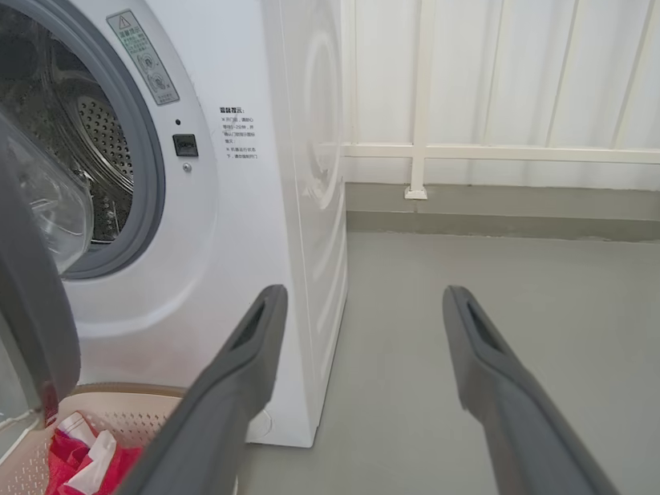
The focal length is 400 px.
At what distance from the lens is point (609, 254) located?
116.3 cm

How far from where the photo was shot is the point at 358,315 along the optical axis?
3.112 feet

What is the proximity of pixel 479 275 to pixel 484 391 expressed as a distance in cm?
108.5

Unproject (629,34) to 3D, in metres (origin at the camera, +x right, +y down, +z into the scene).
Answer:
(0.950, -0.678, 1.196)

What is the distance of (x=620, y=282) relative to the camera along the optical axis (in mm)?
1026

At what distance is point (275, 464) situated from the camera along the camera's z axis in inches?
24.21

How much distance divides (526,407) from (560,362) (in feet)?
2.836

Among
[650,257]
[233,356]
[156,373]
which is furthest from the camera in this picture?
[650,257]

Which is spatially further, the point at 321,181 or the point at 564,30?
the point at 564,30

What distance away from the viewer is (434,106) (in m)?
1.396

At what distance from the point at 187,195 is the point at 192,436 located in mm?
416

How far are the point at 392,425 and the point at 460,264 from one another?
0.616 metres

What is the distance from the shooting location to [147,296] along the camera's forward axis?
0.528 m

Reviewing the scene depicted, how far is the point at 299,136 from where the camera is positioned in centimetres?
46.7

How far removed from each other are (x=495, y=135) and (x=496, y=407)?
4.927 ft

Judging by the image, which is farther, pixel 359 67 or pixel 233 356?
pixel 359 67

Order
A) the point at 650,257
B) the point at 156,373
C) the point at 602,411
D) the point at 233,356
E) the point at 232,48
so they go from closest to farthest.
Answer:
the point at 233,356, the point at 232,48, the point at 156,373, the point at 602,411, the point at 650,257

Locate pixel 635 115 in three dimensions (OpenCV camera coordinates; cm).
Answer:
(105.9, -45.9, 130.6)

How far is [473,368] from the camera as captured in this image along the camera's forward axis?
0.268 ft

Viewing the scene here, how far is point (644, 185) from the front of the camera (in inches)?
55.47

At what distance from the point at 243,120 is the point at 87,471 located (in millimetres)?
475

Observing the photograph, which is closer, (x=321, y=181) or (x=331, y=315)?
(x=321, y=181)

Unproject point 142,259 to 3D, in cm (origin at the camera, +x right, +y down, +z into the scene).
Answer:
(-23.6, 1.6, 50.6)
